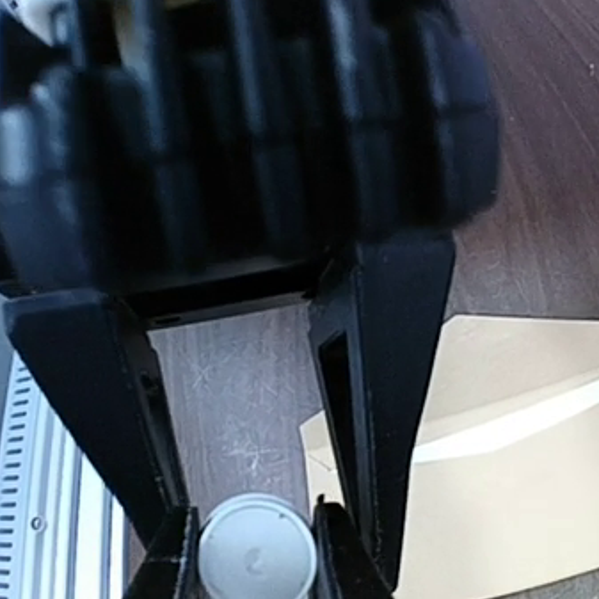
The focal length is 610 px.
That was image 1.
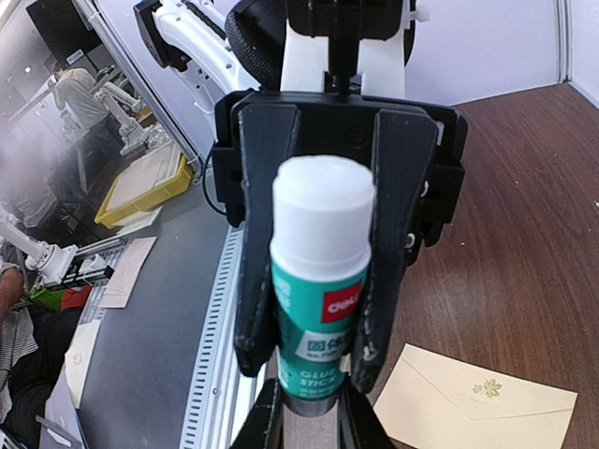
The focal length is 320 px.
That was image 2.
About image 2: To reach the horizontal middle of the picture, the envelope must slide left.
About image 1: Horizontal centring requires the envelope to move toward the left.
